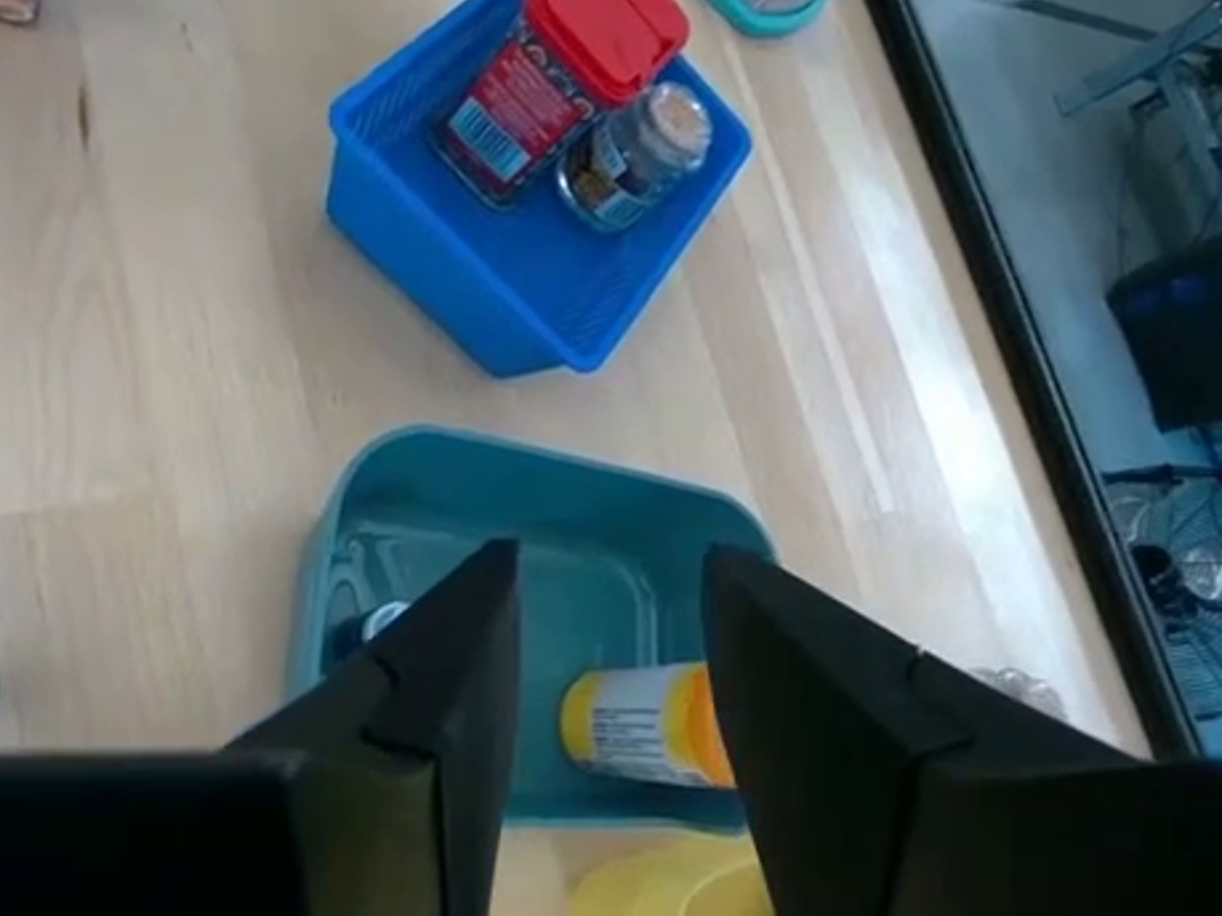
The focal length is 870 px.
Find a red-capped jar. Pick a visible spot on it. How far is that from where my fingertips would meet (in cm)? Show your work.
Where the fingertips would meet: pixel (624, 583), depth ~ 10.9 cm
Red-capped jar: pixel (600, 35), depth ~ 28.2 cm
Ahead = object depth - fingertip depth = 28.2 - 10.9 = 17.3 cm
Right of the fingertips ~ 0.9 cm
Down from the fingertips ~ -14.9 cm
Straight-line distance = sqrt(ahead**2 + right**2 + down**2) = sqrt(17.3**2 + 0.9**2 + (-14.9)**2) = 22.8 cm
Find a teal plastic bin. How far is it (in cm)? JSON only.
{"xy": [616, 528], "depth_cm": 30.1}
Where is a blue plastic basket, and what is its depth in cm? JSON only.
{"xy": [571, 280], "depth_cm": 35.3}
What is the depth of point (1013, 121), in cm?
255.0
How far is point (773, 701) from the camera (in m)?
0.083
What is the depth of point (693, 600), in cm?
32.2
